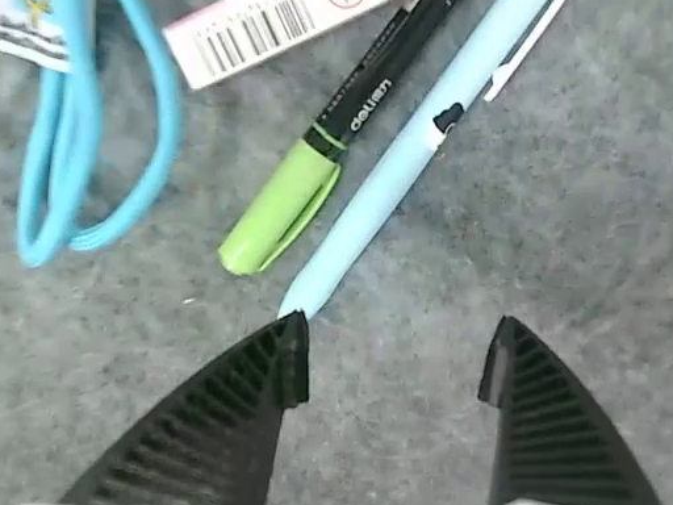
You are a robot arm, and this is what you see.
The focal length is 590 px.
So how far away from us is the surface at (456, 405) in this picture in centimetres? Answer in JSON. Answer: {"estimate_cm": 18.5}
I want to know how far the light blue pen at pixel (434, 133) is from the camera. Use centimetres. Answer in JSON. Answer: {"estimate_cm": 15.4}
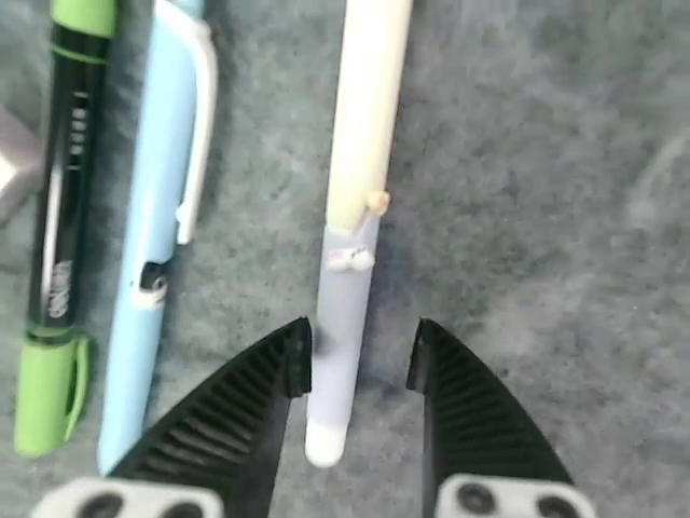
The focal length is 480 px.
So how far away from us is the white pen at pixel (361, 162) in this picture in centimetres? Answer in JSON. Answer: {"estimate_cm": 10.6}
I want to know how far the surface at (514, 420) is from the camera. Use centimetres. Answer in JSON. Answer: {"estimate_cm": 9.3}
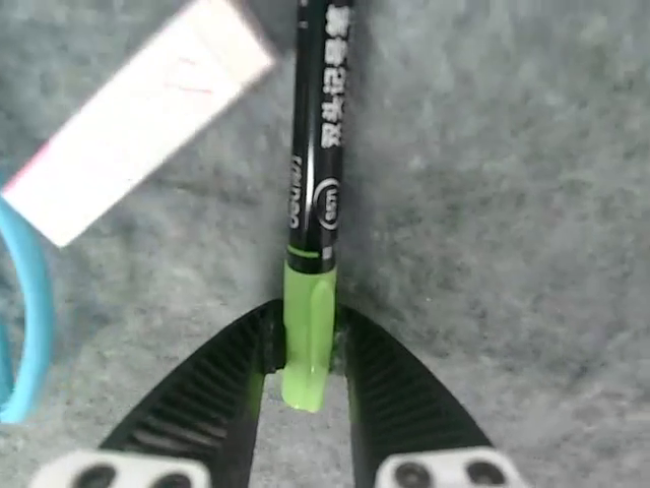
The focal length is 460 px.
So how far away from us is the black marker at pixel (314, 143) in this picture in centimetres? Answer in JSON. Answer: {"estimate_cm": 9.2}
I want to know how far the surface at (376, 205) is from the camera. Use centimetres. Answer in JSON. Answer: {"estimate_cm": 10.4}
